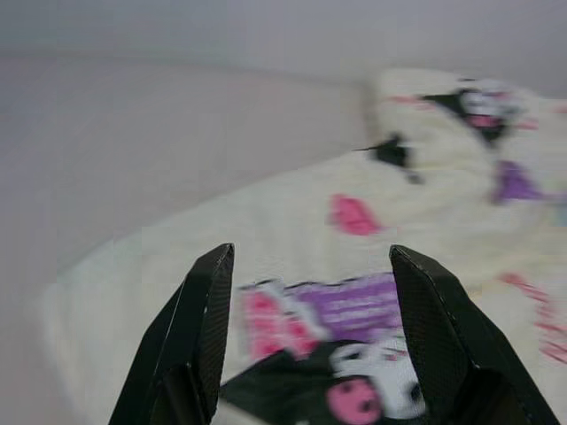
(1) Report the depth value at the spot at pixel (415, 356). I need it in inches.
Solution: around 3.7 in
(2) Does the spot at pixel (243, 168) fall at a range of less than 42 in from the camera?
Solution: yes
(3) Compare the depth of the spot at pixel (408, 138) and the spot at pixel (474, 234). Which is farther?
Solution: the spot at pixel (408, 138)
(4) Is the spot at pixel (102, 392) or the spot at pixel (236, 56) the nearer one?
Solution: the spot at pixel (102, 392)
(5) is the spot at pixel (191, 219) closer than 38 in to the camera
Solution: yes
(6) Tell me how far it is between the spot at pixel (243, 168) and the spot at pixel (102, 392). I need it in inches.
Solution: around 14.2 in
(7) Give me the direct distance from the spot at pixel (474, 234) to the spot at pixel (415, 356). I need it in inches.
Solution: around 16.9 in
